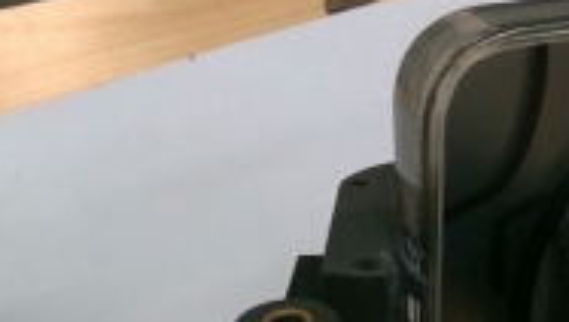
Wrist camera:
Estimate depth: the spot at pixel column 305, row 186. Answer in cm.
36.6
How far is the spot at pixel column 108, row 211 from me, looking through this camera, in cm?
33.9
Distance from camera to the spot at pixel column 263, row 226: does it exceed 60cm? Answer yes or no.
No.
